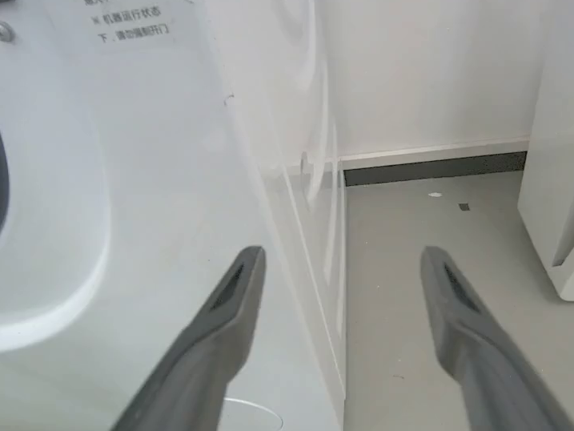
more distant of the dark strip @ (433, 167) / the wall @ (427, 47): the dark strip
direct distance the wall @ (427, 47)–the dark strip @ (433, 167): 0.235 metres
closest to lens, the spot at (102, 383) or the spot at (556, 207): the spot at (102, 383)
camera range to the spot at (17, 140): 0.237 metres
